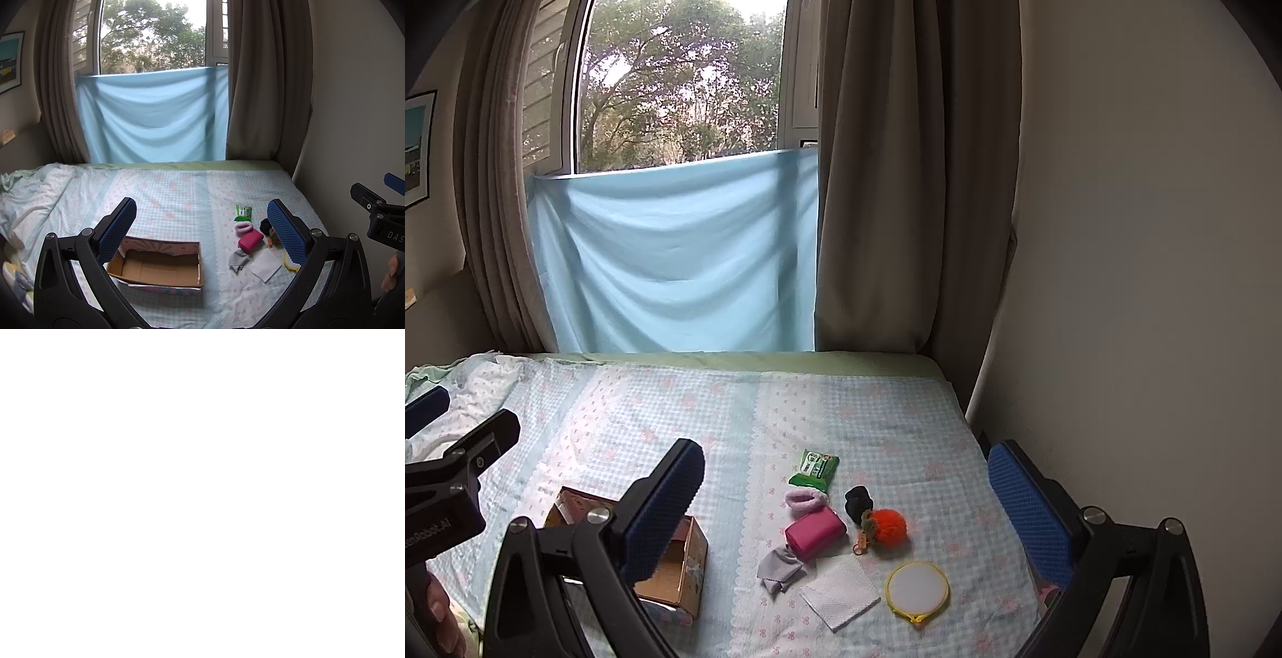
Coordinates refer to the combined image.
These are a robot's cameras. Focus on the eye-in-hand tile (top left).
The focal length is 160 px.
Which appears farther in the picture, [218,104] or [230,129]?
[218,104]

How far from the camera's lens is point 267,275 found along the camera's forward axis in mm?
420

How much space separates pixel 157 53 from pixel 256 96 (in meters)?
0.787

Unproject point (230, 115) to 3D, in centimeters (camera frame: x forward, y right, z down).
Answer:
(96.4, 17.5, -25.0)

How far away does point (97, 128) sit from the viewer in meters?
1.125

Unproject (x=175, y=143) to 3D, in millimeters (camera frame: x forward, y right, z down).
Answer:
(1231, -222, -97)

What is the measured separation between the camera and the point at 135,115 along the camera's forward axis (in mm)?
1088

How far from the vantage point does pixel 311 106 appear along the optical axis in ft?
2.678

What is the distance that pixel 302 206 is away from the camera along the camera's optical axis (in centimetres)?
70.2

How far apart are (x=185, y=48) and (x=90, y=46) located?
85.8 centimetres

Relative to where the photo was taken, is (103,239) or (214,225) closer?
(103,239)

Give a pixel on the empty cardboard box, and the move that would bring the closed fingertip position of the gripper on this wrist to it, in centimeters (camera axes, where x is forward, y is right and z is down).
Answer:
[162,265], offset (34.0, -15.4, 38.7)

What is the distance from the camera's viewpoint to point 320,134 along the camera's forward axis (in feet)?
2.497

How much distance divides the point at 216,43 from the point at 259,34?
34.9 centimetres

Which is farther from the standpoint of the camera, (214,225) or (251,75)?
(251,75)

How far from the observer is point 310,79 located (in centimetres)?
74.4

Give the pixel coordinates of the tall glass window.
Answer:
(152, 38)

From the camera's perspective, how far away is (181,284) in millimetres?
411

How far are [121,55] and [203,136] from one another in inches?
37.84
